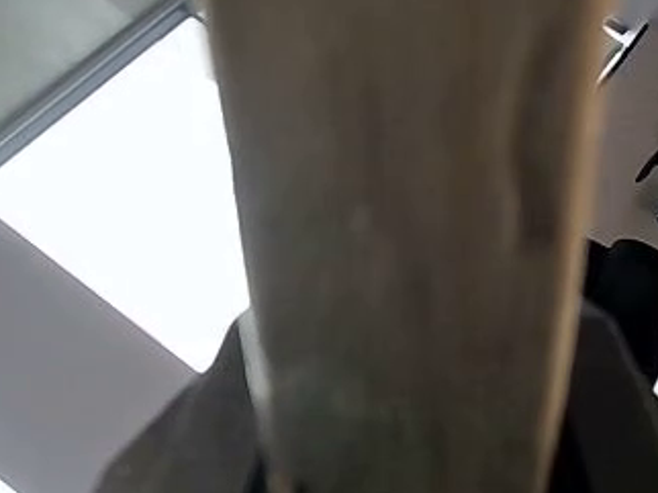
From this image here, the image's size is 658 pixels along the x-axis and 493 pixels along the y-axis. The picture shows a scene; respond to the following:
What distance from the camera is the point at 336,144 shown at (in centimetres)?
5.1

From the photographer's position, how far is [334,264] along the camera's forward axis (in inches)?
2.11

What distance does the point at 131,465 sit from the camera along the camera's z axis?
0.065m

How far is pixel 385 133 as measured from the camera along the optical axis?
50 millimetres

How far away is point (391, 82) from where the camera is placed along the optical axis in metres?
0.049

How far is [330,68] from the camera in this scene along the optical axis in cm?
4.9
